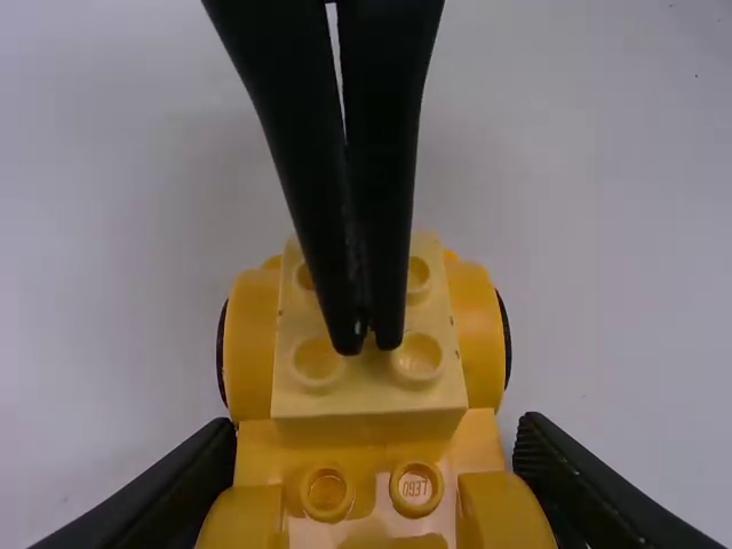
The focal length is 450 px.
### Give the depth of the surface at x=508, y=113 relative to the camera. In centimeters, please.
17.7 cm.

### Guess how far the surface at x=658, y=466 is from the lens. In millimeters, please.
103 mm.

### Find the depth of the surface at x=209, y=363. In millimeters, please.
115 mm.

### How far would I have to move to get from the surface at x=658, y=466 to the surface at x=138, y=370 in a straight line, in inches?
5.1 in.

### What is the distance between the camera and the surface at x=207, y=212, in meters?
0.144 m.

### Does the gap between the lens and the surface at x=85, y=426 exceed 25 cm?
No.

